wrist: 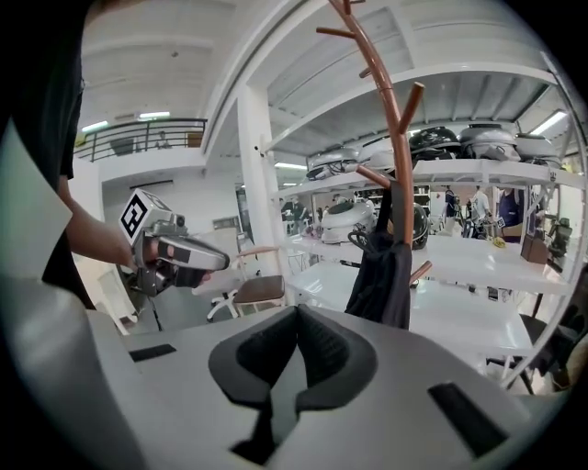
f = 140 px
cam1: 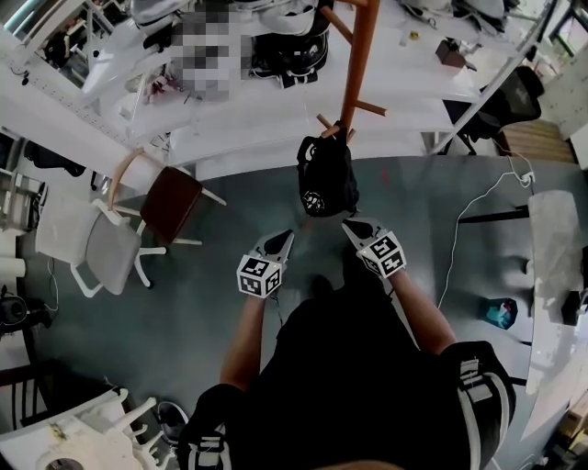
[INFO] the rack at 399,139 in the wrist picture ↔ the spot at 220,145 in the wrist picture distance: 10 ft.
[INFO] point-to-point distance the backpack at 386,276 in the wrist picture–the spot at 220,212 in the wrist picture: 15 ft.
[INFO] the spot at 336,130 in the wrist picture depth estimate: 3 ft.
